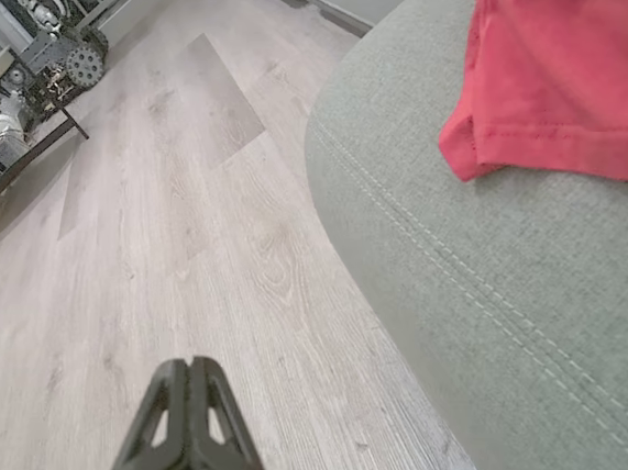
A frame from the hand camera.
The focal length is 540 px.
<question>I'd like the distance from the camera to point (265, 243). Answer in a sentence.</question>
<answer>That's 102cm.</answer>
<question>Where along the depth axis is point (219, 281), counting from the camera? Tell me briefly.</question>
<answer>Roughly 101cm from the viewpoint.</answer>
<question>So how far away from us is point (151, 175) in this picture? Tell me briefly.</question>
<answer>Maybe 157cm.</answer>
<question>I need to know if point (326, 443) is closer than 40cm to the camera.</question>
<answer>no</answer>
